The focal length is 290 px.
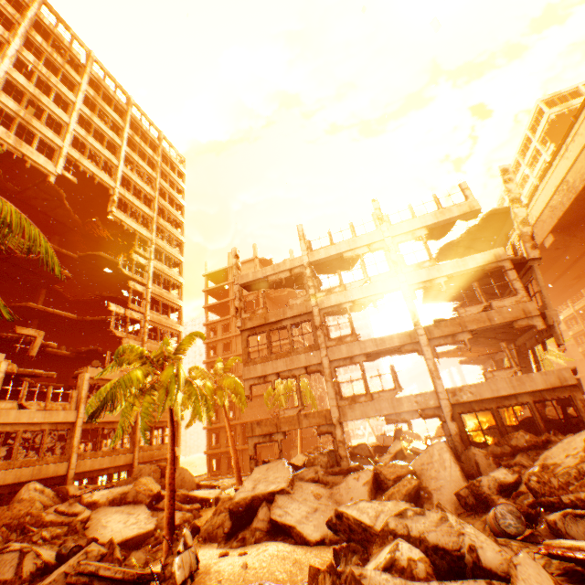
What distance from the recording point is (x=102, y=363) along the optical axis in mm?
29406

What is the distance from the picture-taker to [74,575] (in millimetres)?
7984

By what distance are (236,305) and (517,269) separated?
15951 mm

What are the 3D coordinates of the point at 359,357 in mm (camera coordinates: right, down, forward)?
(3490, 3395, 15195)

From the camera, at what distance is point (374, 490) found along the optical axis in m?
10.9

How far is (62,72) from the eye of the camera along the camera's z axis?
2658 cm

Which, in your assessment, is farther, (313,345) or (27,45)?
(27,45)

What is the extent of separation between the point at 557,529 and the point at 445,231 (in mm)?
15207

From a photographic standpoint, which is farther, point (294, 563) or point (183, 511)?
point (183, 511)

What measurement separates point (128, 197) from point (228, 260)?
22.2 m

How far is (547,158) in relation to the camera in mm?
44812

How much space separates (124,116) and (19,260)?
20.4 meters

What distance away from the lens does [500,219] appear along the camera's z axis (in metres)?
16.5

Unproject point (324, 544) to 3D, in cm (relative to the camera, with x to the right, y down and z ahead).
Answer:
(101, 785, 912)

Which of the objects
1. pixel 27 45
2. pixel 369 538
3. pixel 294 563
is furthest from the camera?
pixel 27 45

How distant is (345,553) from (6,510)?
701 inches

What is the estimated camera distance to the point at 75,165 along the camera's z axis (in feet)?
85.7

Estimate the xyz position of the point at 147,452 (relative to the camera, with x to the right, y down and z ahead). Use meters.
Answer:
(-11.83, 13.10, 23.89)

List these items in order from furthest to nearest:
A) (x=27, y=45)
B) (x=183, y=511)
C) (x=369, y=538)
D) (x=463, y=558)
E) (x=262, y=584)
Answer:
(x=27, y=45), (x=183, y=511), (x=369, y=538), (x=262, y=584), (x=463, y=558)

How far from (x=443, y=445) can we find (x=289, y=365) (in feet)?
26.3

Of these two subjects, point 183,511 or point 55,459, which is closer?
point 183,511

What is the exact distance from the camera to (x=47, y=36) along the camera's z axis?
89.0 feet

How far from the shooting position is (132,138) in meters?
33.3
